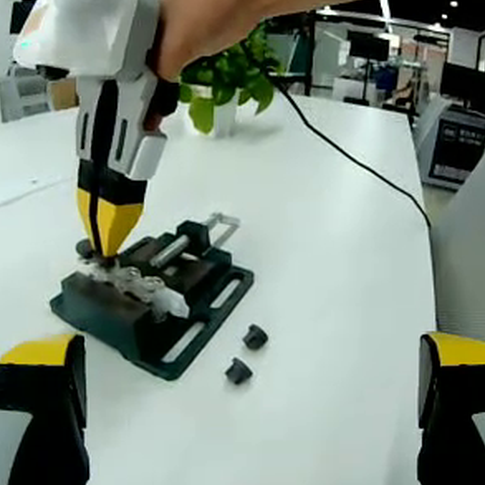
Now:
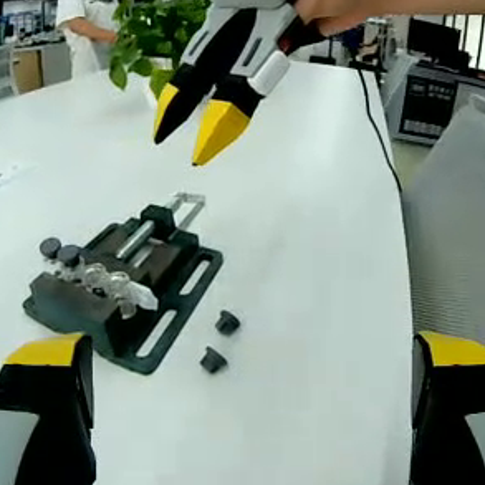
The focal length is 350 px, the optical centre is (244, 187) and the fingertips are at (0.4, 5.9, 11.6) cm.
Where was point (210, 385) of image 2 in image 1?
[234, 394]
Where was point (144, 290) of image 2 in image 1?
[178, 297]
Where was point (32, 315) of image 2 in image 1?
[58, 313]
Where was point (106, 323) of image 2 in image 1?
[135, 326]
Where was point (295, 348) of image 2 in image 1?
[320, 365]
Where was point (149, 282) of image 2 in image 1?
[182, 290]
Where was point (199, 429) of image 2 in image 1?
[217, 435]
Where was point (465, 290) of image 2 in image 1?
out of view
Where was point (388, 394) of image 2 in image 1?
[397, 401]
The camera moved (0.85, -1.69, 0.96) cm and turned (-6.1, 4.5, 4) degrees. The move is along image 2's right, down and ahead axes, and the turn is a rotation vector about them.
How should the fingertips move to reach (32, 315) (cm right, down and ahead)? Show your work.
In image 1: (58, 313)
Lens distortion: too large to triangulate
Estimated depth ≈ 24.6 cm
Right of the camera ≈ -18.3 cm
Down from the camera ≈ 11.0 cm
From the fingertips = (right, down, depth) - fingertips = (-18.3, 11.0, 24.6) - (0.4, 5.9, 11.6) = (-18.7, 5.1, 13.0) cm
Would closing now pinch that exact spot? no
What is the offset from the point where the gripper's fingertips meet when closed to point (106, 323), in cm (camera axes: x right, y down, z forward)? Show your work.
In image 1: (135, 326)
Lens distortion: too large to triangulate
Estimated depth ≈ 21.2 cm
Right of the camera ≈ -9.4 cm
Down from the camera ≈ 9.2 cm
From the fingertips = (right, down, depth) - fingertips = (-9.4, 9.2, 21.2) - (0.4, 5.9, 11.6) = (-9.8, 3.3, 9.6) cm
Would closing now pinch that exact spot? no
